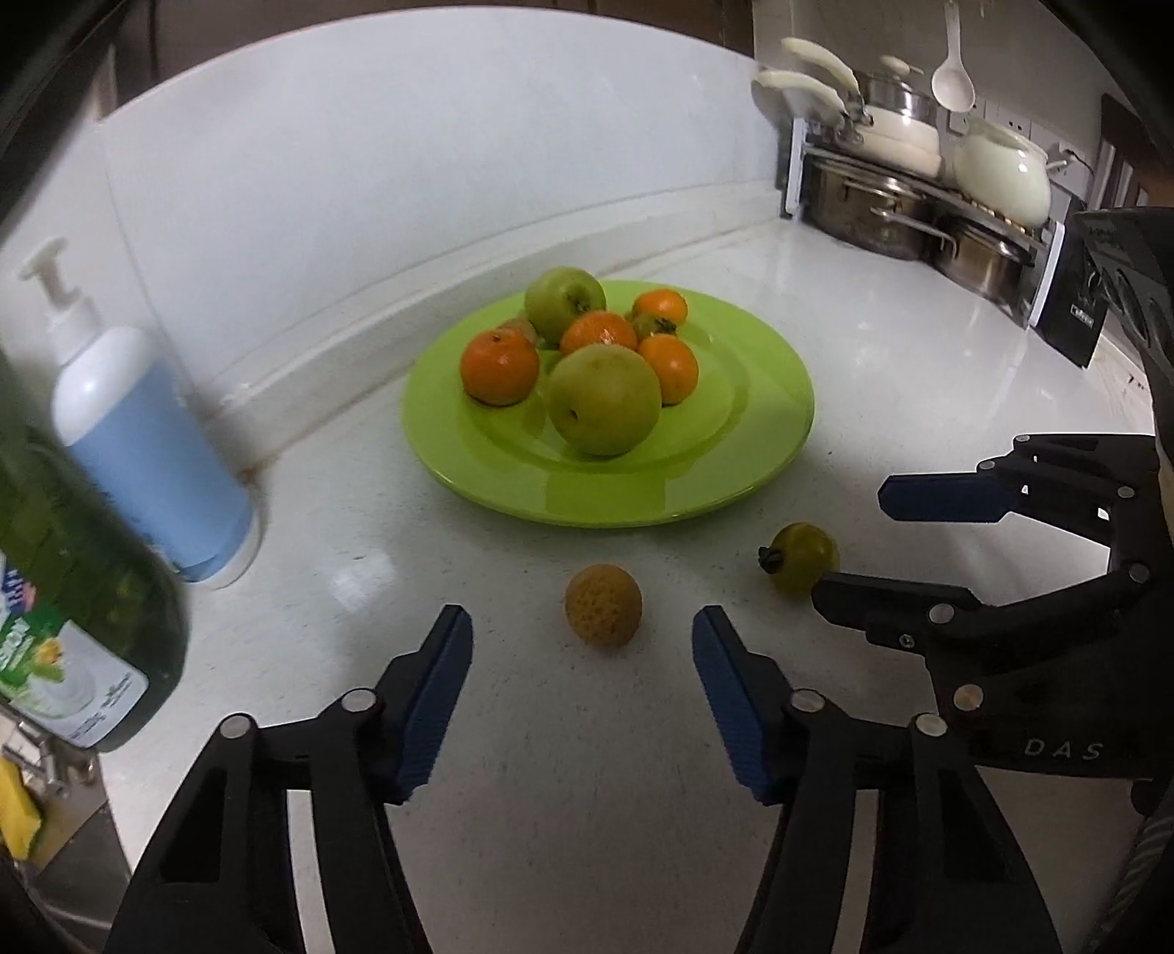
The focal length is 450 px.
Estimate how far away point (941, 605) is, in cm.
8.5
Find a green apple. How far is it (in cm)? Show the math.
Position in the image: (601, 392)
Opposite edges: (569, 355), (639, 443)
Size in pixels = sqrt((639 - 569)**2 + (443 - 355)**2) = 112 px
Actual size ~ 4.8 cm
Depth = focal length * actual size / size in pixels = 450 * 4.8 / 112 = 19.3 cm
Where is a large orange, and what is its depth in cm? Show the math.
Position in the image: (499, 362)
Opposite edges: (460, 377), (538, 357)
Size in pixels = sqrt((538 - 460)**2 + (377 - 357)**2) = 81 px
Actual size ~ 4.2 cm
Depth = focal length * actual size / size in pixels = 450 * 4.2 / 81 = 23.3 cm
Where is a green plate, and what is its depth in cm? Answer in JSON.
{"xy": [711, 448], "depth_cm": 20.3}
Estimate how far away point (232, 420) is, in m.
0.21
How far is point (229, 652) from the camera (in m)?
0.15
